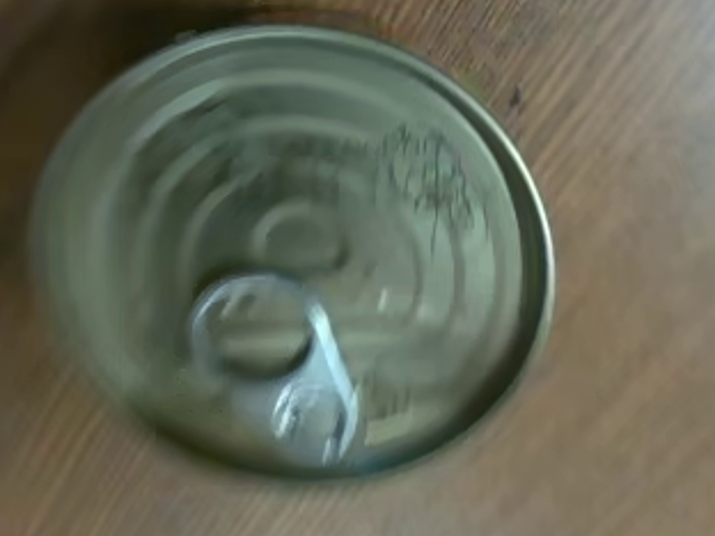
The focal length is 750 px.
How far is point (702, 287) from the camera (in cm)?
15.4
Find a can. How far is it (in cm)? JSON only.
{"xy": [294, 232], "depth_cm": 11.2}
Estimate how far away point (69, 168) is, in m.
0.102
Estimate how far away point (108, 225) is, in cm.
10.8
